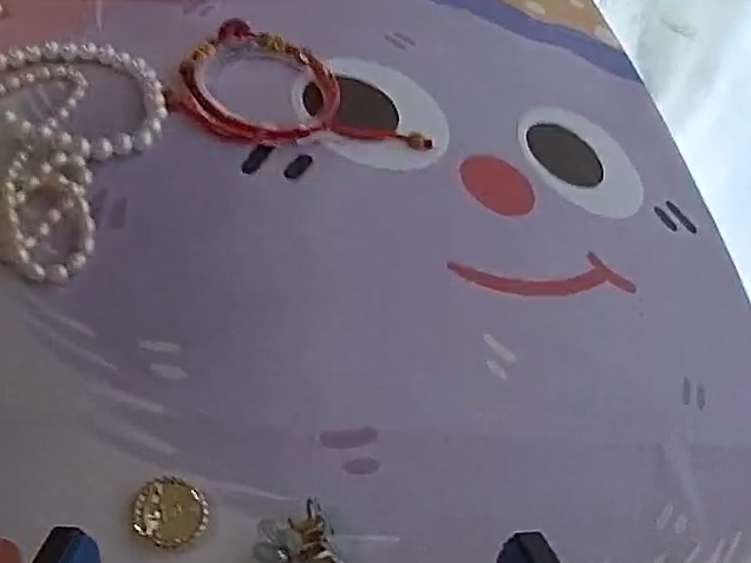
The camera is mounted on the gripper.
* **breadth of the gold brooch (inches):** 0.8
